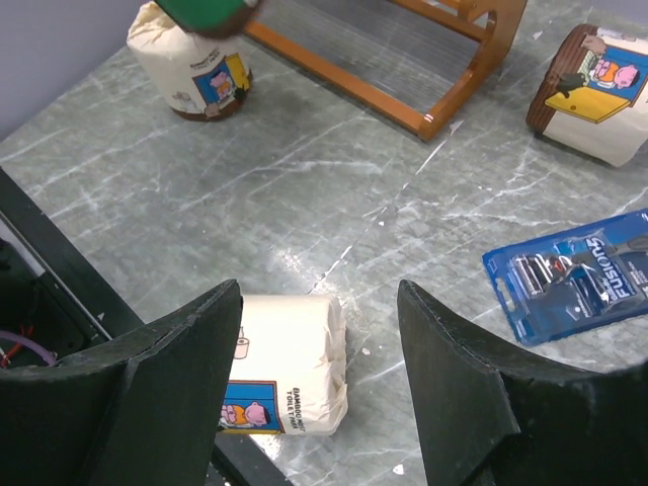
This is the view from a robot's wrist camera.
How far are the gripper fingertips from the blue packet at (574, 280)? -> 34.4 cm.
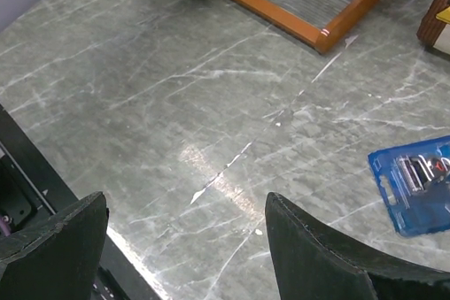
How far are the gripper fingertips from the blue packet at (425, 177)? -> 34.4 cm.
